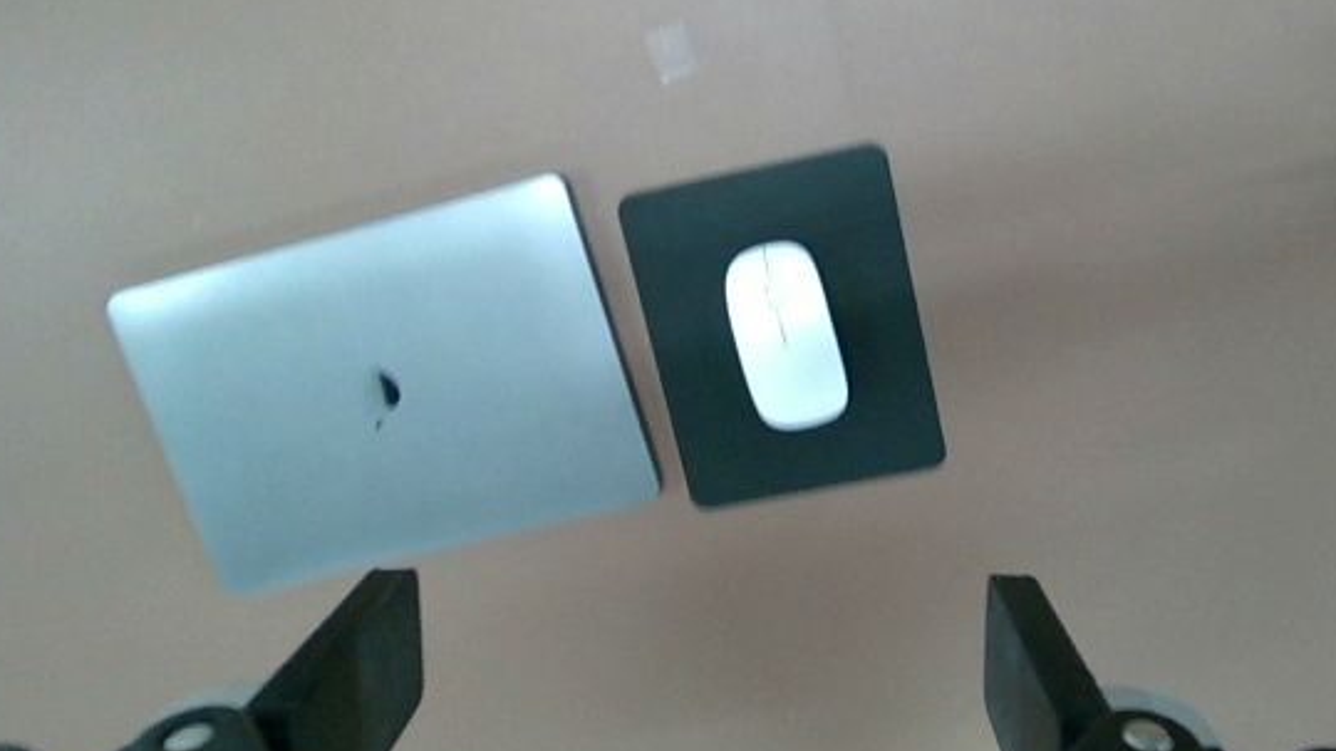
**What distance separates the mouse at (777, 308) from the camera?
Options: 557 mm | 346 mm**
557 mm

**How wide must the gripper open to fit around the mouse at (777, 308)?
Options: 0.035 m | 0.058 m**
0.058 m

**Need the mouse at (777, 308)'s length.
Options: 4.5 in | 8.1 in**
4.5 in

